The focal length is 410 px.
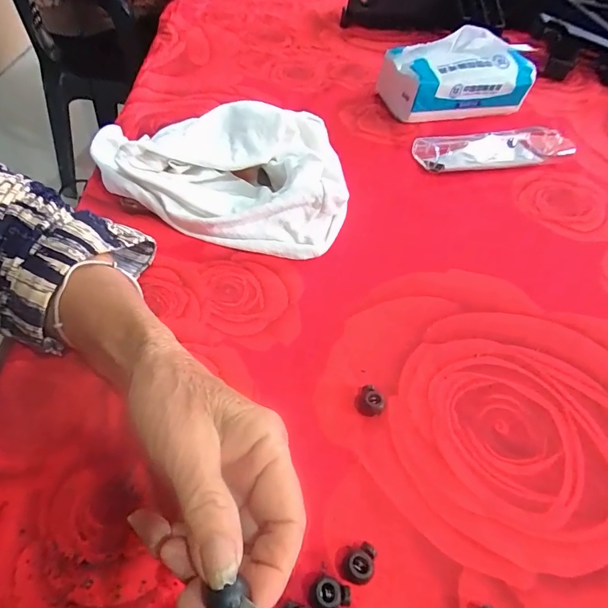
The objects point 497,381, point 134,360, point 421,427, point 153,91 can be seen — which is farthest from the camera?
point 153,91

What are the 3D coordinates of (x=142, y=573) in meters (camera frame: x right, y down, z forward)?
(-0.080, 0.133, 0.191)

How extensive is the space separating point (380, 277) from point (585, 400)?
161mm

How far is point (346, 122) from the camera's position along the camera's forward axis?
1.636 ft

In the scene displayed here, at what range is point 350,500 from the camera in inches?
9.05

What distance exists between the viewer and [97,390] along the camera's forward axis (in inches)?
9.79

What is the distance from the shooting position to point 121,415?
0.241 meters

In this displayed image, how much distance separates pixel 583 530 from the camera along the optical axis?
233mm

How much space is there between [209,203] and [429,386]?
22.3 cm

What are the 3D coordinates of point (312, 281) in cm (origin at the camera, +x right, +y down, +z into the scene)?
(0.6, -1.7, 33.0)

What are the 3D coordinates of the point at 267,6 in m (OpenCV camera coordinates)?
(-0.065, -0.507, 0.712)

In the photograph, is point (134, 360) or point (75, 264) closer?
point (134, 360)

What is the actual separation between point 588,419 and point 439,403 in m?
0.097

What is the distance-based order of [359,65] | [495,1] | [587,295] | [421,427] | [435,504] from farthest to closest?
[495,1] > [359,65] > [587,295] > [421,427] > [435,504]

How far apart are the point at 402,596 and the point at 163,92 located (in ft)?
1.795

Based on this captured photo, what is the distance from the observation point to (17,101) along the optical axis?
4.605 ft

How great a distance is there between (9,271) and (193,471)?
190mm

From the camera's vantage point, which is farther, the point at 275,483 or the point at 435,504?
the point at 435,504

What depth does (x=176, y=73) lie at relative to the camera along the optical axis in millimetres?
534

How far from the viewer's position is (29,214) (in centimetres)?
26.4

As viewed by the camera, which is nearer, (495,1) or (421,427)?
(421,427)

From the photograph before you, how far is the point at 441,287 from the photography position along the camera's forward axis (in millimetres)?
338

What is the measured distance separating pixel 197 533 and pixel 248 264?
0.723 feet
